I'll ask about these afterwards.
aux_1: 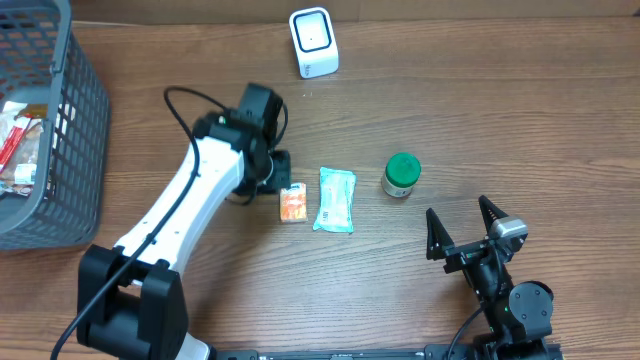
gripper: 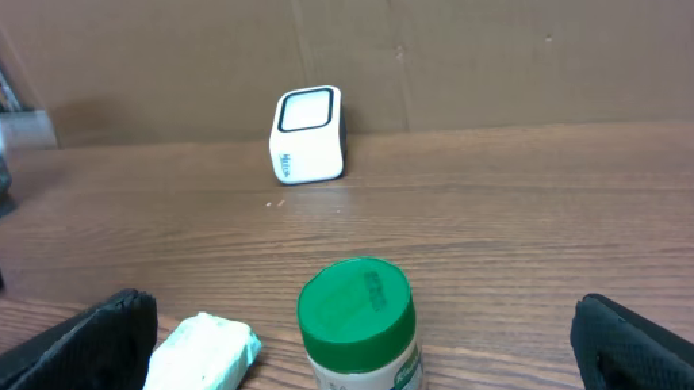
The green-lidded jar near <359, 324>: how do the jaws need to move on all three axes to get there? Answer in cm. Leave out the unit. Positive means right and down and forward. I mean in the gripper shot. -0.4, 10.4, 9.9
